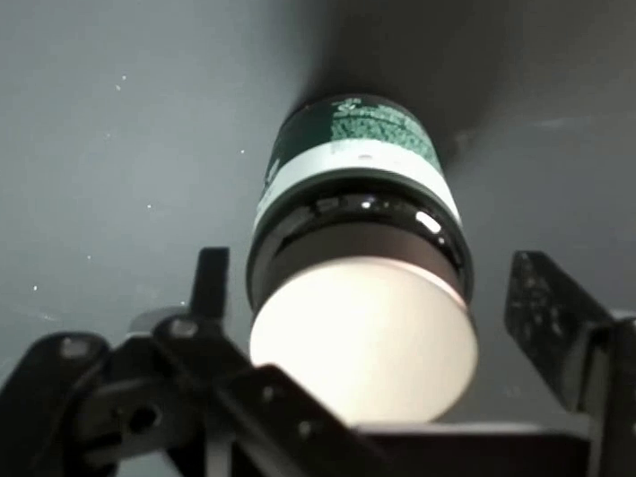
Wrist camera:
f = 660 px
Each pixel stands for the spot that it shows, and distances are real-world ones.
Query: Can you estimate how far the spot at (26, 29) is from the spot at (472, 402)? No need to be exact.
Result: 26 cm
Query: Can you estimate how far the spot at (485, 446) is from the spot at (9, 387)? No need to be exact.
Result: 7 cm
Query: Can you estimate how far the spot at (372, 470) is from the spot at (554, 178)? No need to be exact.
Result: 21 cm
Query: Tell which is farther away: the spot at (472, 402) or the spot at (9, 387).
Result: the spot at (472, 402)
